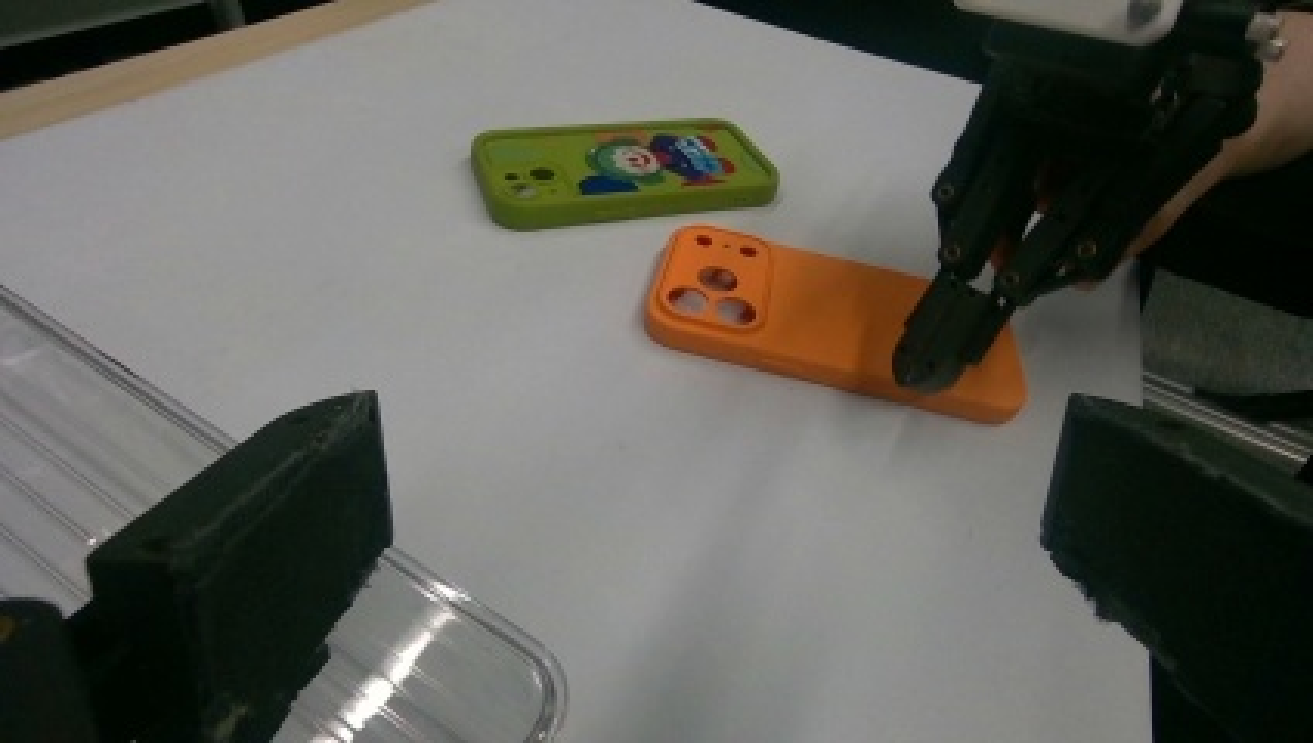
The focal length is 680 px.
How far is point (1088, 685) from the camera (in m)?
0.193
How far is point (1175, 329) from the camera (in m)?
1.473
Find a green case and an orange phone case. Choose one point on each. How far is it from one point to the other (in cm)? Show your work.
Green case: at (580, 174), depth ≈ 33.0 cm
Orange phone case: at (778, 308), depth ≈ 27.6 cm
Offset in the image plane ≈ 11.2 cm
Depth offset = 33.0 - 27.6 = 5.4 cm
Straight-line distance = sqrt(offset in the image plane^2 + depth offset^2) = sqrt(11.2^2 + 5.4^2) = 12.4 cm
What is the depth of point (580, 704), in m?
0.171
